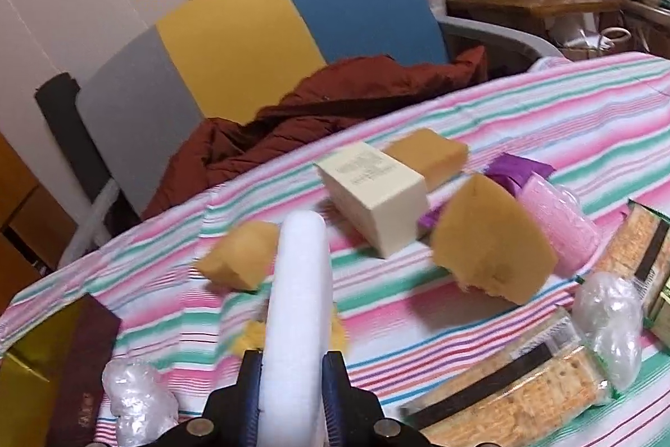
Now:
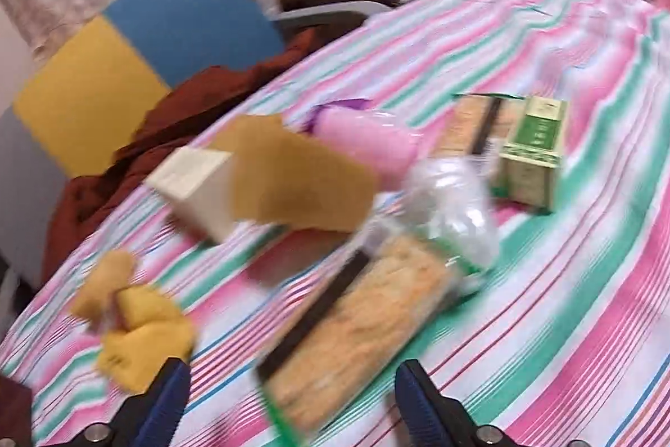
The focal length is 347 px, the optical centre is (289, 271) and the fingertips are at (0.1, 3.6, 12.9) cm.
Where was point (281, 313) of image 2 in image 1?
[439, 361]
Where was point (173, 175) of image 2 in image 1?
[352, 173]
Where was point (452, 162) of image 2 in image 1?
[626, 285]
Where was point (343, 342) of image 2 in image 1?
[506, 420]
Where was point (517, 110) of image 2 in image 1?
out of view
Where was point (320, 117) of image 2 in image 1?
[520, 180]
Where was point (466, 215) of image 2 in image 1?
[627, 345]
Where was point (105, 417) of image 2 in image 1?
[210, 386]
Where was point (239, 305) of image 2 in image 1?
[398, 333]
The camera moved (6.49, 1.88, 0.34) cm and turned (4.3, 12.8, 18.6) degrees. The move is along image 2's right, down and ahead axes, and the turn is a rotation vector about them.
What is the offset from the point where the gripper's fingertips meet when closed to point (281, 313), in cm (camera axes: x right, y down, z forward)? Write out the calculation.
Match in image 1: (439, 361)
Lens distortion: too large to triangulate
Estimated depth ~ 19.6 cm
Right of the camera = (x - centre x) * depth / focal length = (281 - 289) * 19.6 / 347 = -0.5 cm
Down from the camera = (y - centre y) * depth / focal length = (313 - 271) * 19.6 / 347 = 2.4 cm
Offset = (right, down, depth) - fingertips = (-0.5, 2.4, 19.6) - (0.1, 3.6, 12.9) = (-0.6, -1.2, 6.7) cm
Would closing now pinch that exact spot? no
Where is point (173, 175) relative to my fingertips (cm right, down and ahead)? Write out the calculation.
Match in image 1: (352, 173)
Lens distortion: too large to triangulate
Estimated depth ~ 27.1 cm
Right of the camera ~ -9.7 cm
Down from the camera ~ -8.0 cm
Offset = (right, down, depth) - fingertips = (-9.7, -8.0, 27.1) - (0.1, 3.6, 12.9) = (-9.8, -11.6, 14.2) cm
Would closing now pinch that exact spot? no
